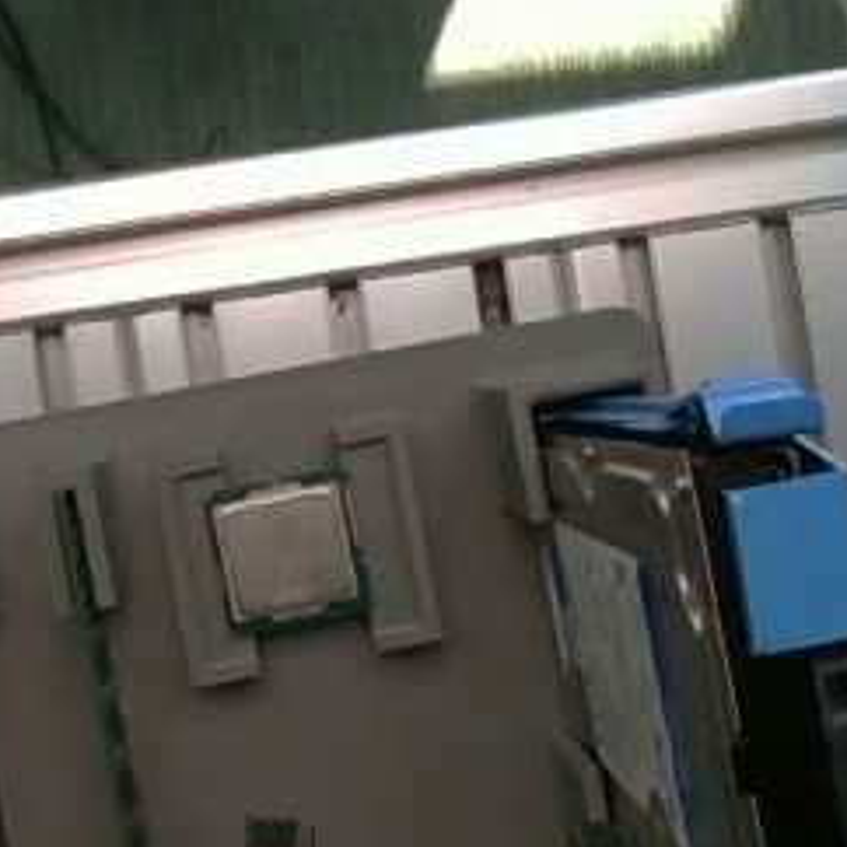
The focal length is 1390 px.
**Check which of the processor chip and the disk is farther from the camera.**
The processor chip.

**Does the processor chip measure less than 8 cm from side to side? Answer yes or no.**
Yes.

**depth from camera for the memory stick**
About 34.9 cm.

